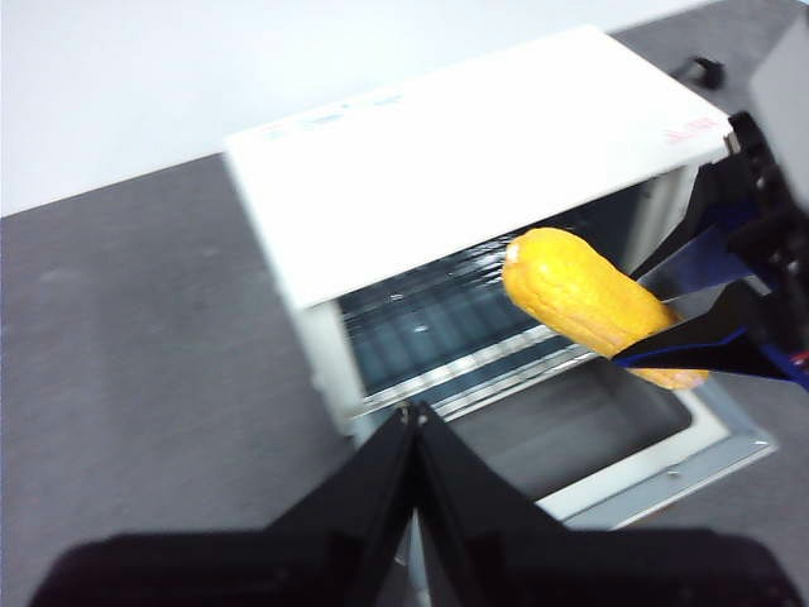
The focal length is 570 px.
- end effector to the corn at <588, 305> axial (centimetres): 17
- lateral move to align with the corn at <588, 305> (centimetres; count right as positive): 9
